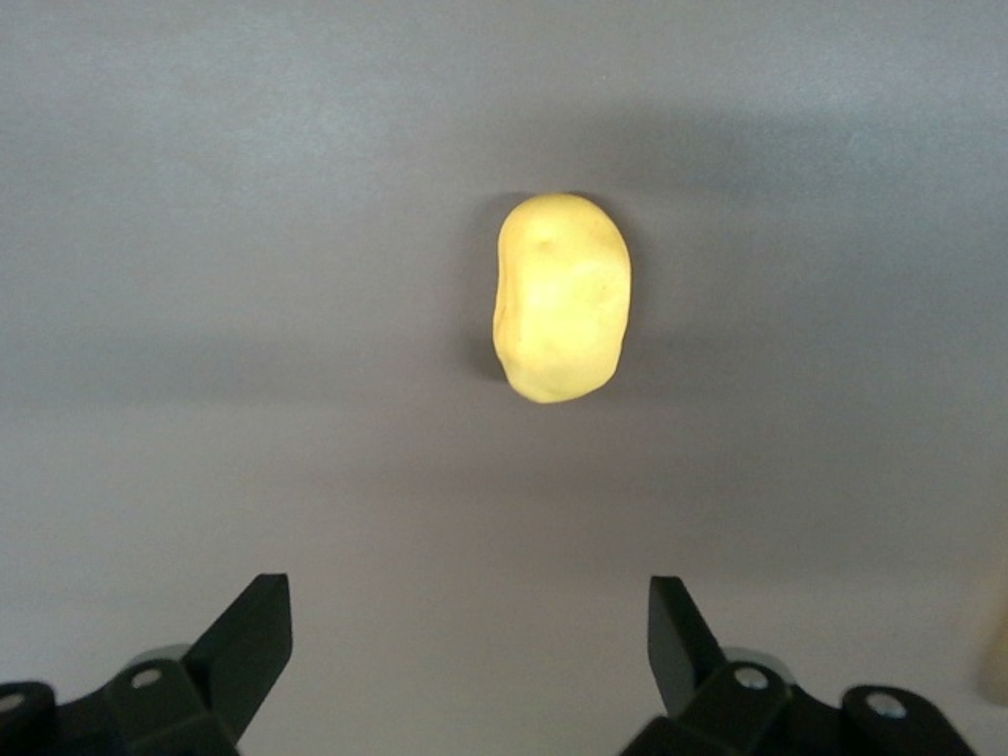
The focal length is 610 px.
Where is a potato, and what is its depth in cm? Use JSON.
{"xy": [561, 311], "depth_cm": 24.7}
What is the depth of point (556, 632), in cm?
37.6
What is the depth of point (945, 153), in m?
0.268
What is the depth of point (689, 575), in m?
0.359
